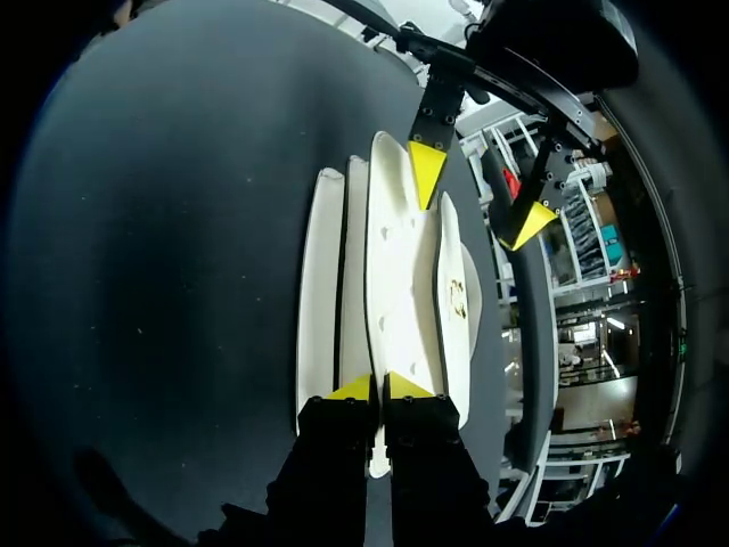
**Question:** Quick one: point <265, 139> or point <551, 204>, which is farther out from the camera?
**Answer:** point <265, 139>

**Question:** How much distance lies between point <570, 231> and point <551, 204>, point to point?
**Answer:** 264.1 centimetres

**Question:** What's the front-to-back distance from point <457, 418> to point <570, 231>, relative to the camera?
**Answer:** 181.7 centimetres

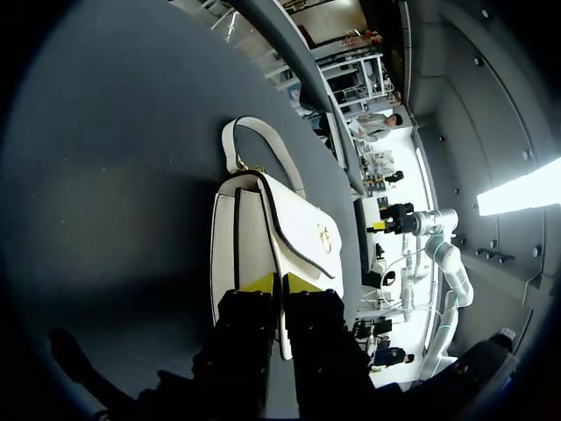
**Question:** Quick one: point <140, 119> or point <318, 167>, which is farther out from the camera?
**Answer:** point <318, 167>

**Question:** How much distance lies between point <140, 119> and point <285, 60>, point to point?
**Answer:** 88.0 centimetres

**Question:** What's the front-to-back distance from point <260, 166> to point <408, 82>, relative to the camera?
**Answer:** 281.1 centimetres

